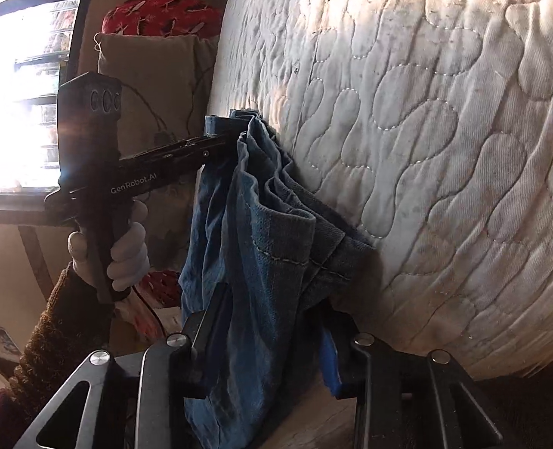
The range from the camera to the point at (393, 249) is 8 cm.
The point at (335, 61) has a depth from the camera of 9 cm.
Between the point at (64, 66) and the point at (430, 328), the one lying at greater depth is the point at (64, 66).
Between the point at (414, 273) and the point at (127, 51), the one more in the foreground is the point at (414, 273).
The point at (283, 281) is at a depth of 9 cm.
